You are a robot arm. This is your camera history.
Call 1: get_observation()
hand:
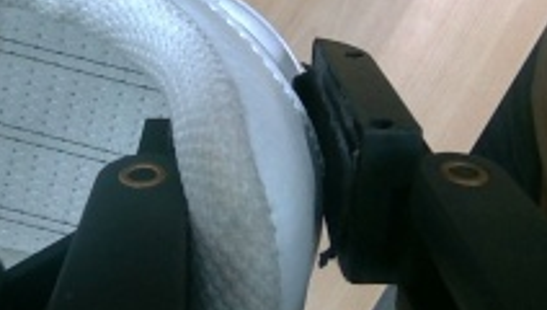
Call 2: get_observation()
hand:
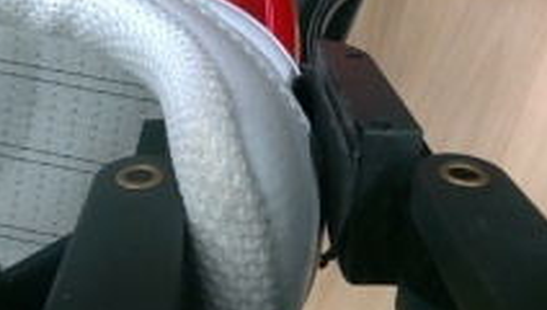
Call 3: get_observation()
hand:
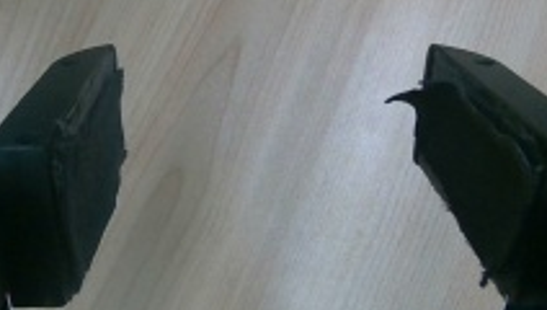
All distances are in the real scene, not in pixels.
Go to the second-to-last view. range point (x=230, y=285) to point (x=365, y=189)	2.6 centimeters
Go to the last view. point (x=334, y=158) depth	20.4 centimeters
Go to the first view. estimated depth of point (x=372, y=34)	34.7 centimeters
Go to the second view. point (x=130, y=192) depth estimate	7.6 centimeters
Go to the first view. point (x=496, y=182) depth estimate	8.0 centimeters
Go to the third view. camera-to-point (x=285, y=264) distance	19.9 centimeters
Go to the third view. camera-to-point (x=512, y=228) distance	8.2 centimeters
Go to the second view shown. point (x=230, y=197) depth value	7.6 centimeters
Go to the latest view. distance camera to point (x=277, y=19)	20.3 centimeters
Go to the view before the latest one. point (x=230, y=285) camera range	7.4 centimeters
